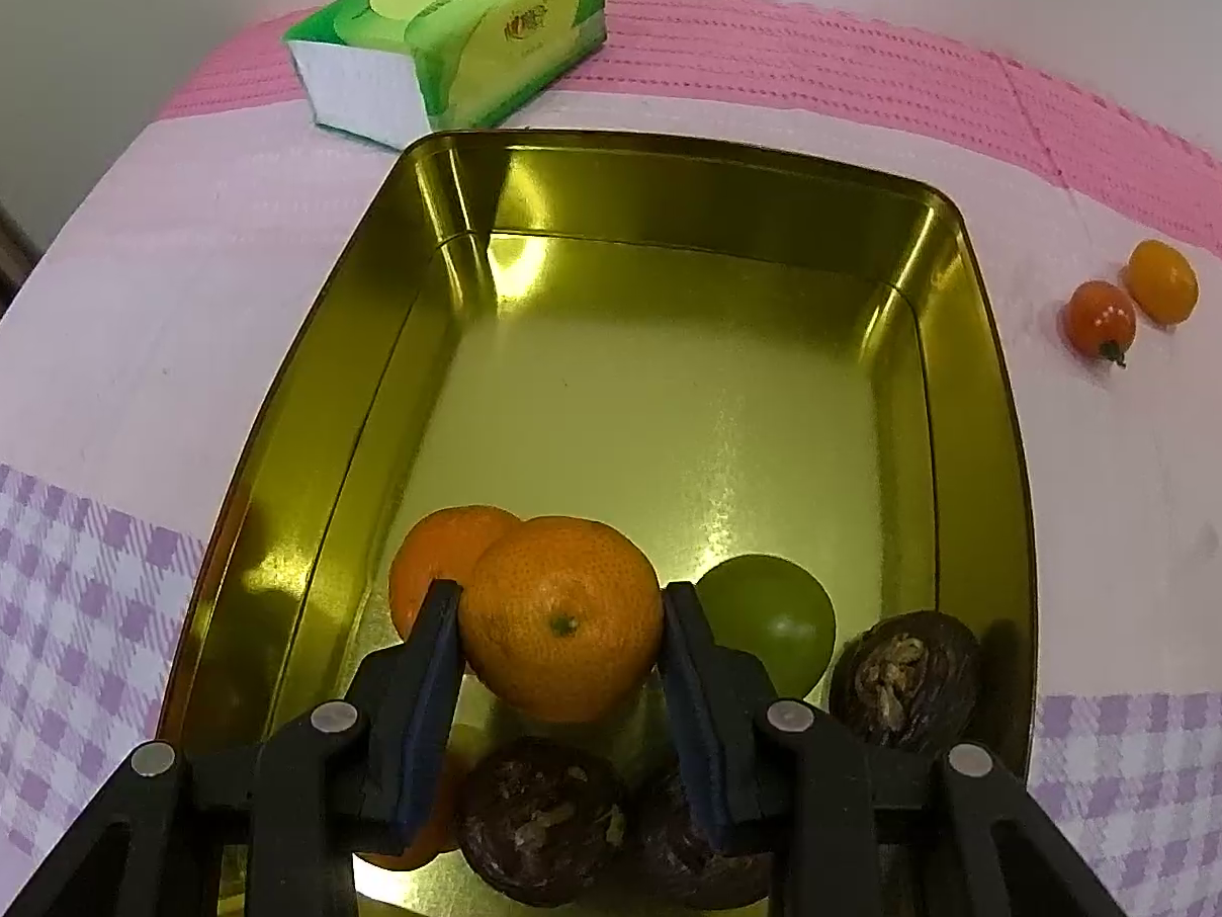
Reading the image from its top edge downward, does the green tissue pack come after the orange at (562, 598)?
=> no
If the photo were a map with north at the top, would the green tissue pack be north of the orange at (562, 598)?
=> yes
